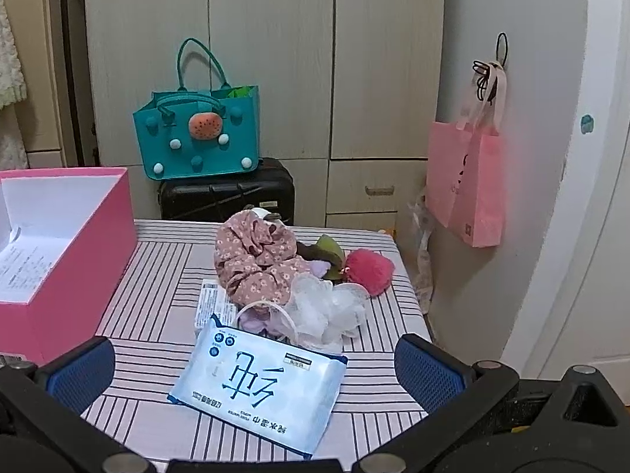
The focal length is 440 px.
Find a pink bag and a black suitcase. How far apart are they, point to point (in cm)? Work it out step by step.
Pink bag: at (465, 181), depth ≈ 92.8 cm
Black suitcase: at (228, 190), depth ≈ 106.6 cm
Difference across the image ≈ 55.6 cm
Depth difference = 106.6 − 92.8 = 13.8 cm
Distance = √(difference across the image² + depth difference²) = √(55.6² + 13.8²) = 57.3 cm
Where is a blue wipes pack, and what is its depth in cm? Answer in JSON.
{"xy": [260, 389], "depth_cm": 31.9}
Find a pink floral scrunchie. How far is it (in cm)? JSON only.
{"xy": [257, 254], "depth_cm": 43.5}
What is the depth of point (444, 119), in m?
1.192
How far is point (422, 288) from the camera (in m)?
1.326
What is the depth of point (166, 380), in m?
0.362
